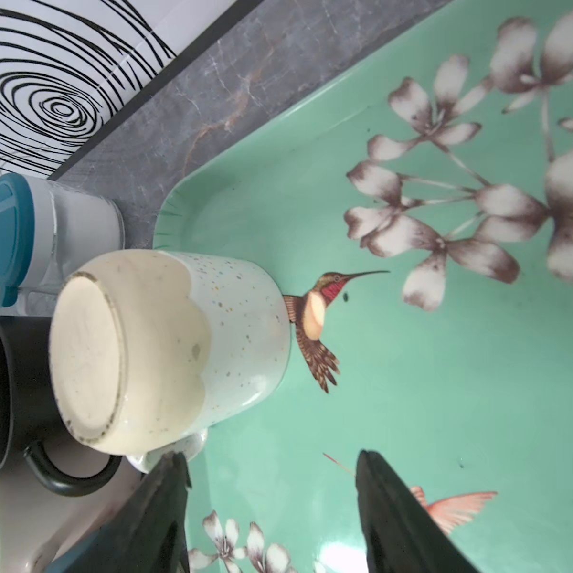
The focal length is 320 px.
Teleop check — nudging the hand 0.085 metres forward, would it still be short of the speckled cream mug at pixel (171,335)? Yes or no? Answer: No.
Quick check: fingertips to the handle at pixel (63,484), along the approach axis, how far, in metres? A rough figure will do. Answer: 0.06 metres along the approach axis.
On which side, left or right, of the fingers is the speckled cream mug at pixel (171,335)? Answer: Left, that's it.
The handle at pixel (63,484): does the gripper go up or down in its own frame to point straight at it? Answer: Move the gripper down.
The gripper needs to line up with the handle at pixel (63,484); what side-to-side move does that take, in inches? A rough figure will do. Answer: 5 inches left.
